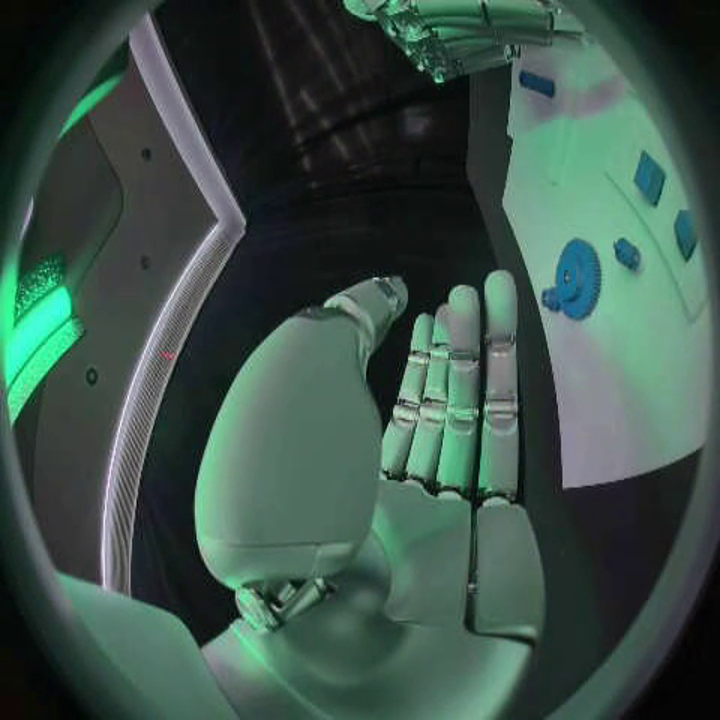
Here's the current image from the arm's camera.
The z-distance from the camera to the spot at x=189, y=368 is 87.8 centimeters.
The camera sees the spot at x=198, y=218 at a depth of 105.3 centimeters.
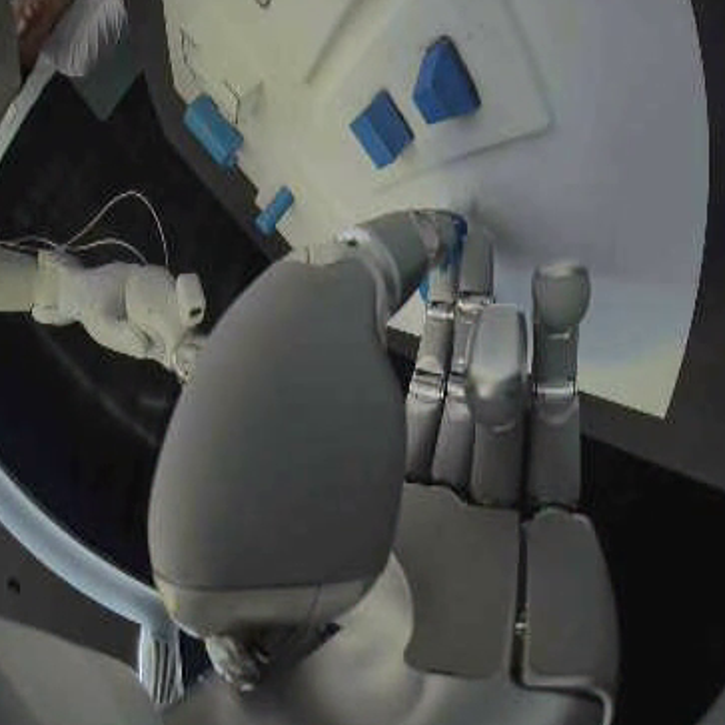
The z-distance from the camera to the spot at x=546, y=96 is 5.4 centimeters.
The camera sees the spot at x=282, y=198 at a depth of 20.5 centimeters.
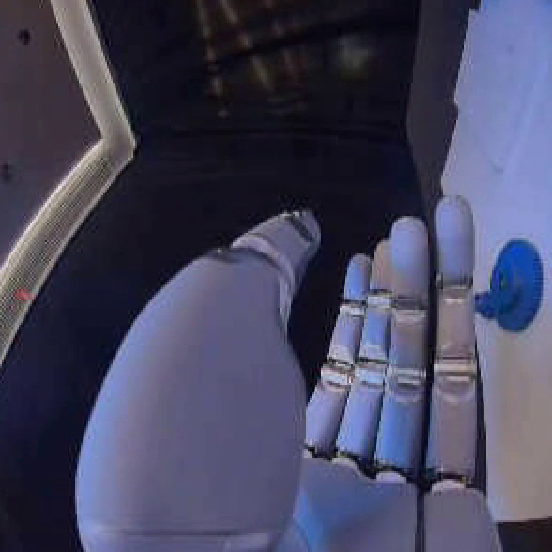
The z-distance from the camera to the spot at x=96, y=205 is 124.0 centimeters.
The camera sees the spot at x=481, y=91 at a depth of 19.9 centimeters.
